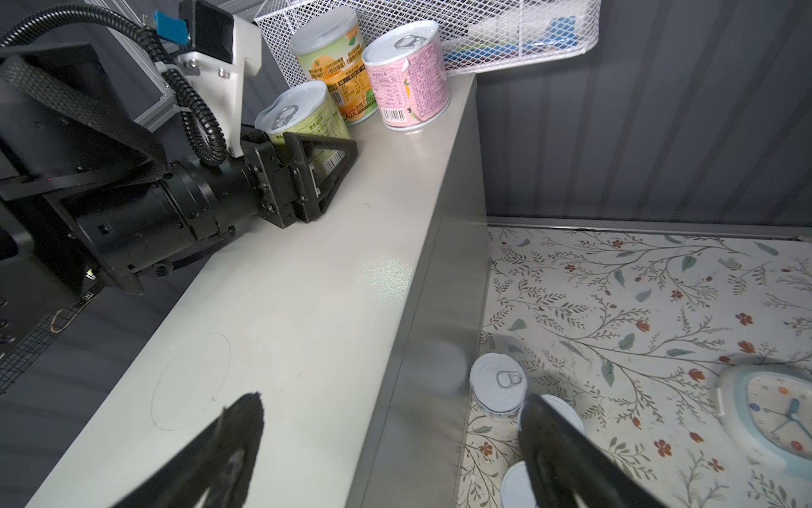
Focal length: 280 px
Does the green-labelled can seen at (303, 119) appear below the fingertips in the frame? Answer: no
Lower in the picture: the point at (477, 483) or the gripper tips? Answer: the point at (477, 483)
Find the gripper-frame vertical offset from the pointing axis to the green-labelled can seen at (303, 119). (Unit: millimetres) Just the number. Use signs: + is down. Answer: -70
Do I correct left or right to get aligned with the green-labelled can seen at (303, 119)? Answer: left
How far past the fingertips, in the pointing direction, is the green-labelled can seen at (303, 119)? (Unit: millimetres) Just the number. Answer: 202
